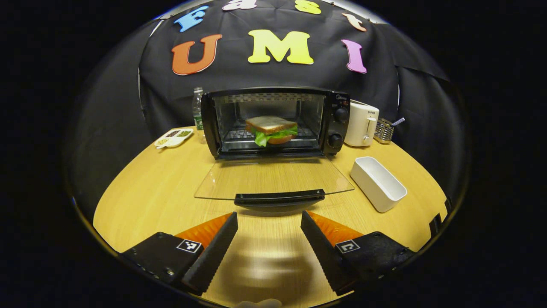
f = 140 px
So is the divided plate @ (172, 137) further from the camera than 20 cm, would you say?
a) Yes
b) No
a
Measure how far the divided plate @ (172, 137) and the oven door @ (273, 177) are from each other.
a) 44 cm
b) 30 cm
a
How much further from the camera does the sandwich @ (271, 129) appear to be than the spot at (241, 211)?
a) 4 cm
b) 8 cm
b
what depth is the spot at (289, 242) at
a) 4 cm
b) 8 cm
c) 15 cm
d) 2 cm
c
